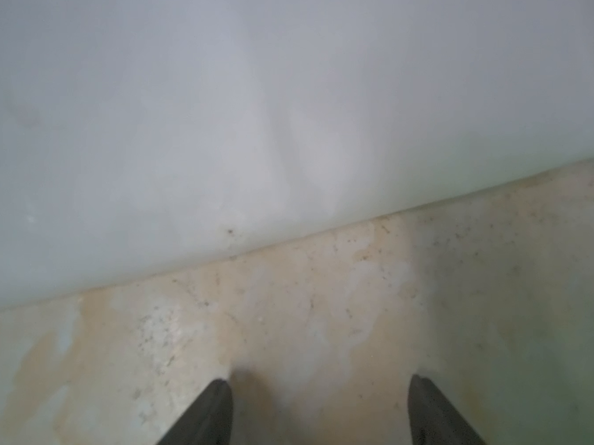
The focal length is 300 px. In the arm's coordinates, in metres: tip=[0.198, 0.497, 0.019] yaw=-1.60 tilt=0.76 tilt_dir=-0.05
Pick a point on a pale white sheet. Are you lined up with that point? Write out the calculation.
Pale white sheet: at (173, 100)
Spot straight below the gripper: (324, 383)
Error right in the image ≈ -0.052 m
Error up in the image ≈ 0.085 m
Image right, in the arm's axes = (cos(yaw), sin(yaw)) = (cos(-1.60), sin(-1.60)) = (-0.029, -1.000)
Image up, in the arm's axes = (-sin(yaw), cos(yaw)) = (1.000, -0.029)
Move = error right × image right + error up × image up = -0.052 × (-0.029, -1.000) + 0.085 × (1.000, -0.029) = (0.087, 0.050) m
Target = tip + move = (0.198, 0.497) + (0.087, 0.050) = (0.285, 0.547) m
Length of the move = √(0.087² + 0.050²) = 0.100 m
Lined up (within 0.02 m)? 0.100 ≥ 0.02, so no
